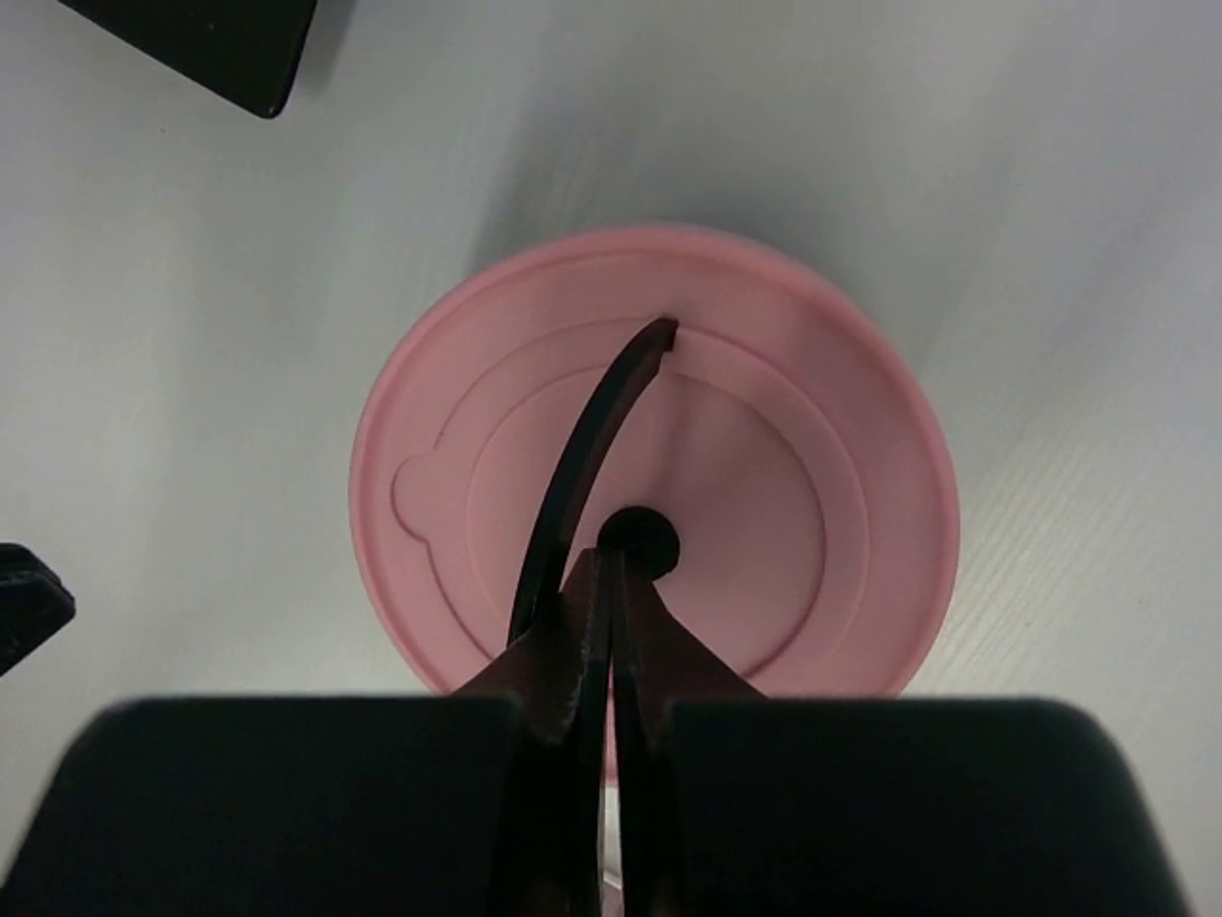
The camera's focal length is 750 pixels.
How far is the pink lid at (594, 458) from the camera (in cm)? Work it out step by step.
Actual size ≈ 11.5 cm
Opposite edges: (354, 454), (950, 464)
Apparent size = √((950 - 354)² + (464 - 454)²) = 596 px
Depth = focal length · actual size / apparent size = 750 · 11.5 / 596 = 14.5 cm
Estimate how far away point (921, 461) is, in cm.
13.5
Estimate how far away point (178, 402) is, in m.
0.240
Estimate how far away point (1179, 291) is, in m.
0.183
